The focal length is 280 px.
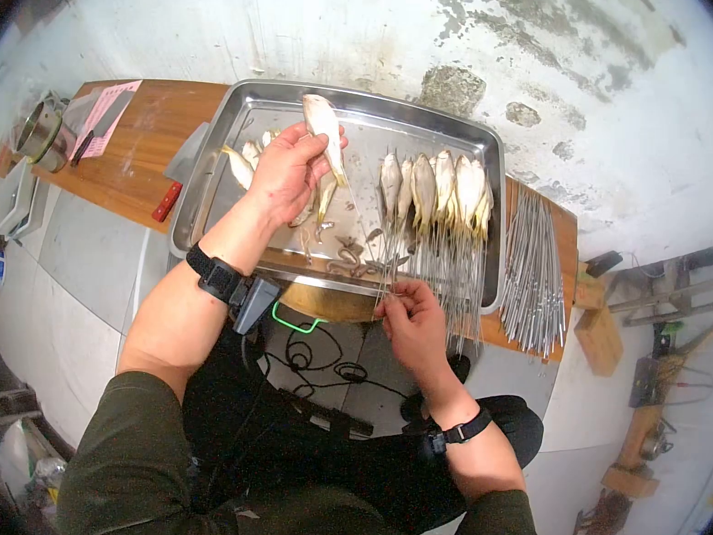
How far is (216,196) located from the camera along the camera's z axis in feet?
1.58

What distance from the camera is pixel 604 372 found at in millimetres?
864

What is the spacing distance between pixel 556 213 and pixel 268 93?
0.82 metres

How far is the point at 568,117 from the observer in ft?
1.23

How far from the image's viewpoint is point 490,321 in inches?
21.78

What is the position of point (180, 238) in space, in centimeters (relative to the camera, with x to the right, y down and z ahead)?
(-30.9, -5.0, 41.9)

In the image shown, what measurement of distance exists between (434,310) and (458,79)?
0.43 meters

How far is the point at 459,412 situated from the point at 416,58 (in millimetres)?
579

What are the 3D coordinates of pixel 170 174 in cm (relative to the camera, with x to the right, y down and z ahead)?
(-43.2, -21.5, 51.8)

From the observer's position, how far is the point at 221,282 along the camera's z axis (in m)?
0.27

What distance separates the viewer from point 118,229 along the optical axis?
76.8 centimetres

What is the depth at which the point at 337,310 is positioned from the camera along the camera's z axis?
46.3 cm

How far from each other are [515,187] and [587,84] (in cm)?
36.8

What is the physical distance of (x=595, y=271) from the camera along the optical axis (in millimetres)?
822

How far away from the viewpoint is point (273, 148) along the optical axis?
297 mm

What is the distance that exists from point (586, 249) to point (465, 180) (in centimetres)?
71.7

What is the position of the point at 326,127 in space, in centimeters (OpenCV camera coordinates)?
(-3.8, -17.1, 31.2)

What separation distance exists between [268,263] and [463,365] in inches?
25.39
